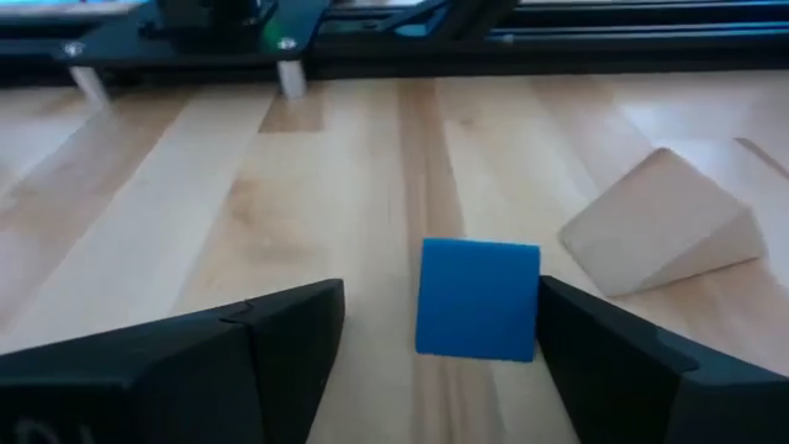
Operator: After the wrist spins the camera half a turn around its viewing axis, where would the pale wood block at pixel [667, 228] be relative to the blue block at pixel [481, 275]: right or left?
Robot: Left
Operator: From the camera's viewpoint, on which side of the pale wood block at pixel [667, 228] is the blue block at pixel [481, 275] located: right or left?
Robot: Left
